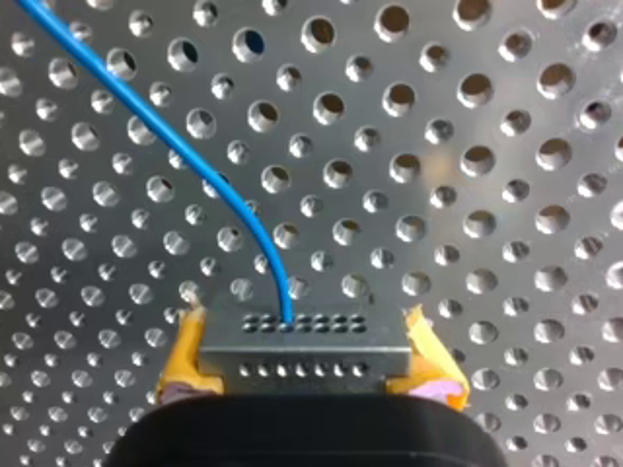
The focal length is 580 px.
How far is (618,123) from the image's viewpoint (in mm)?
160

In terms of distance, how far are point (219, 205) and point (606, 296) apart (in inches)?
4.91

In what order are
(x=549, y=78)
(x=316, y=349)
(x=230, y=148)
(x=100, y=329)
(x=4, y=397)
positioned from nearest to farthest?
(x=316, y=349), (x=549, y=78), (x=230, y=148), (x=100, y=329), (x=4, y=397)

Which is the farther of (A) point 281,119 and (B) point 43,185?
(B) point 43,185

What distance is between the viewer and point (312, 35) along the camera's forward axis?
16.4 centimetres

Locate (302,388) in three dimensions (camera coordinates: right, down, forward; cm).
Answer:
(-0.2, 3.1, 11.8)

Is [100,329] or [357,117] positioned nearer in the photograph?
[357,117]

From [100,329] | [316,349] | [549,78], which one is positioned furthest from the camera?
[100,329]

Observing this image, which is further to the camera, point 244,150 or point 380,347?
point 244,150

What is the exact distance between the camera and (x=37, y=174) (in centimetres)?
19.9

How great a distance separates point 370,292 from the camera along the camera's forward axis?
0.198m

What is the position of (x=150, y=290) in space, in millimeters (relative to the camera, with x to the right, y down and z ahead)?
(-59, 21, 215)

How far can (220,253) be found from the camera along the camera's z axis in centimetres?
20.1

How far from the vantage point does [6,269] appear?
22.1cm

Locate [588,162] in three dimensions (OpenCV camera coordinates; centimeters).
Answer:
(7.7, -2.0, 16.6)

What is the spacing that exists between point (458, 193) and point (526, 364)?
0.222ft

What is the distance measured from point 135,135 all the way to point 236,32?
0.156 feet

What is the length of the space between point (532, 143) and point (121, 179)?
0.128m

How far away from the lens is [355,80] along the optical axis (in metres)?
0.166

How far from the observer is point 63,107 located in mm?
186

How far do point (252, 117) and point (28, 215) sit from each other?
93 mm

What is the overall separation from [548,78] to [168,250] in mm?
130

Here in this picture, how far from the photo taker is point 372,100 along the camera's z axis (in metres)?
0.168
